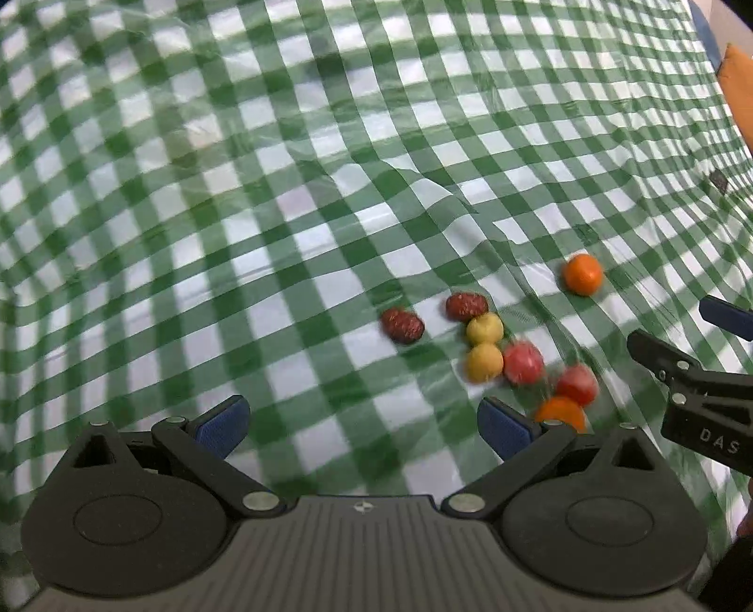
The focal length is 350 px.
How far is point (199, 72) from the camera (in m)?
0.267
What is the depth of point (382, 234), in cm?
31.0
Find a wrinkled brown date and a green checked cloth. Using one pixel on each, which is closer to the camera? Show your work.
Wrinkled brown date: at (401, 326), depth ≈ 25.1 cm
Green checked cloth: at (226, 183), depth ≈ 32.2 cm
Comparison: 25.1 < 32.2
Closer to the camera: wrinkled brown date
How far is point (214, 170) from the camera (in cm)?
31.6
